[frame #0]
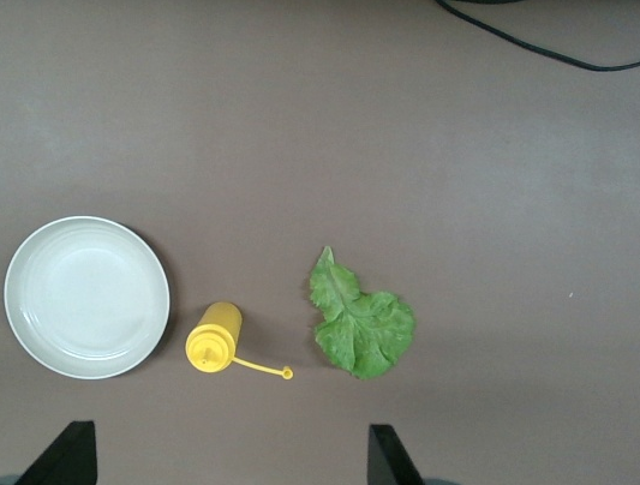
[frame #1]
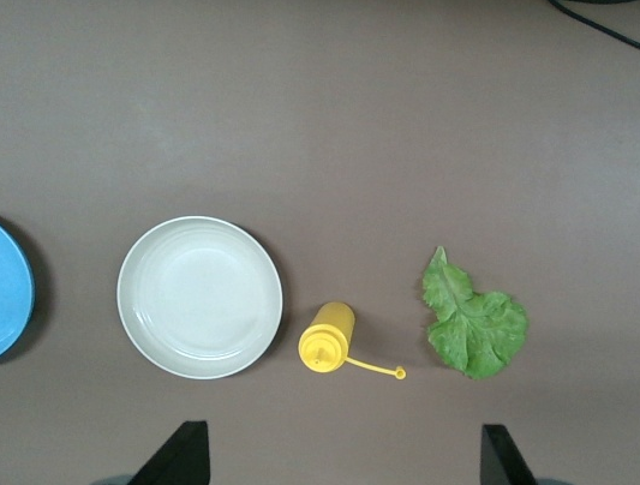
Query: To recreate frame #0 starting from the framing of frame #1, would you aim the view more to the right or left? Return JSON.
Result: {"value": "right"}
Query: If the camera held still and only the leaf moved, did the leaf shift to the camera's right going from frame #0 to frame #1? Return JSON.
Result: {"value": "yes"}
